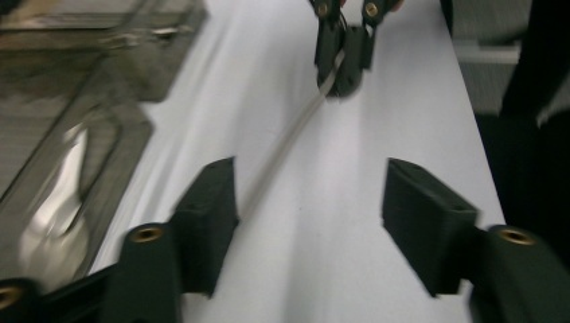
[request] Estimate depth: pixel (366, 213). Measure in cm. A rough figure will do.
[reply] 19 centimetres
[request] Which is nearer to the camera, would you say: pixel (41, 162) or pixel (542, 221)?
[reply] pixel (41, 162)
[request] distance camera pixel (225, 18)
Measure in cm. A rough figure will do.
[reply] 35 centimetres
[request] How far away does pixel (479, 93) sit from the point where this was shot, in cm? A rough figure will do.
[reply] 111 centimetres
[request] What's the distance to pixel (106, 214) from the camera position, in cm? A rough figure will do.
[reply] 20 centimetres
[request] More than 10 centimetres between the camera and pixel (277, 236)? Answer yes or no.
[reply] yes
